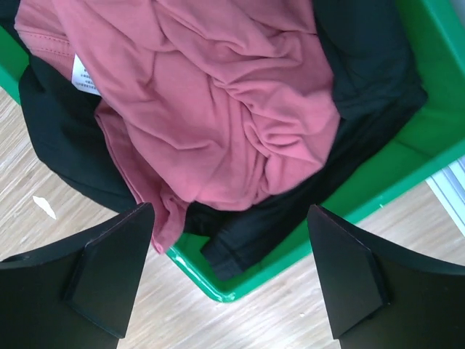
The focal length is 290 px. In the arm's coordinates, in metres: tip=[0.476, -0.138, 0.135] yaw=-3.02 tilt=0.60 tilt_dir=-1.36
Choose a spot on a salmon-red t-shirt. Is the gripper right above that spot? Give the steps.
Salmon-red t-shirt: at (218, 94)
Spot straight below the gripper: (235, 170)
Offset right in the picture: about -0.013 m
Offset up in the picture: about 0.057 m
Picture right, in the arm's axes = (cos(yaw), sin(yaw)) = (cos(-3.02), sin(-3.02)) = (-0.993, -0.121)
Picture up, in the arm's axes = (-sin(yaw), cos(yaw)) = (0.121, -0.993)
Move = offset right * picture right + offset up * picture up = -0.013 * (-0.993, -0.121) + 0.057 * (0.121, -0.993) = (0.020, -0.055) m
Target = tip + move = (0.476, -0.138) + (0.020, -0.055) = (0.496, -0.193) m
Length of the move = sqrt(0.020^2 + (-0.055)^2) = 0.059 m
Lined up (within 0.02 m)? 0.059 >= 0.02, so no
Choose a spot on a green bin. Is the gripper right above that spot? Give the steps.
Green bin: at (436, 43)
Spot straight below the gripper: (235, 170)
Offset right in the picture: about 0.127 m
Offset up in the picture: about 0.090 m
Picture right, in the arm's axes = (cos(yaw), sin(yaw)) = (cos(-3.02), sin(-3.02)) = (-0.993, -0.121)
Picture up, in the arm's axes = (-sin(yaw), cos(yaw)) = (0.121, -0.993)
Move = offset right * picture right + offset up * picture up = 0.127 * (-0.993, -0.121) + 0.090 * (0.121, -0.993) = (-0.115, -0.105) m
Target = tip + move = (0.476, -0.138) + (-0.115, -0.105) = (0.361, -0.243) m
Length of the move = sqrt((-0.115)^2 + (-0.105)^2) = 0.156 m
Lined up (within 0.02 m)? 0.156 >= 0.02, so no
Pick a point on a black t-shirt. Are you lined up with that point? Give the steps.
Black t-shirt: at (363, 65)
Spot straight below the gripper: (235, 170)
Offset right in the picture: about 0.085 m
Offset up in the picture: about 0.077 m
Picture right, in the arm's axes = (cos(yaw), sin(yaw)) = (cos(-3.02), sin(-3.02)) = (-0.993, -0.121)
Picture up, in the arm's axes = (-sin(yaw), cos(yaw)) = (0.121, -0.993)
Move = offset right * picture right + offset up * picture up = 0.085 * (-0.993, -0.121) + 0.077 * (0.121, -0.993) = (-0.075, -0.087) m
Target = tip + move = (0.476, -0.138) + (-0.075, -0.087) = (0.401, -0.225) m
Length of the move = sqrt((-0.075)^2 + (-0.087)^2) = 0.115 m
Lined up (within 0.02 m)? 0.115 >= 0.02, so no
